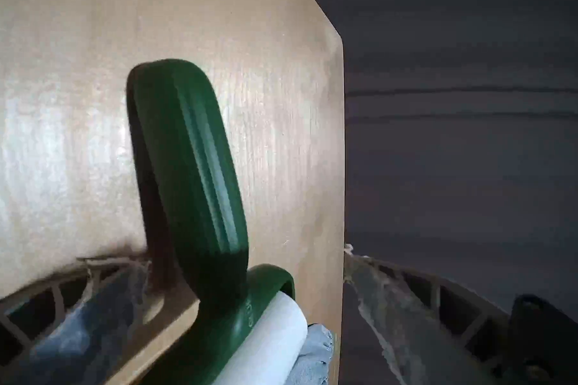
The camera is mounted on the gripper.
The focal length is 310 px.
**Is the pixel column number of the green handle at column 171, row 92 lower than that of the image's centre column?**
Yes

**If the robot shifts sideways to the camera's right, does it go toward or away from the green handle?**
Away from

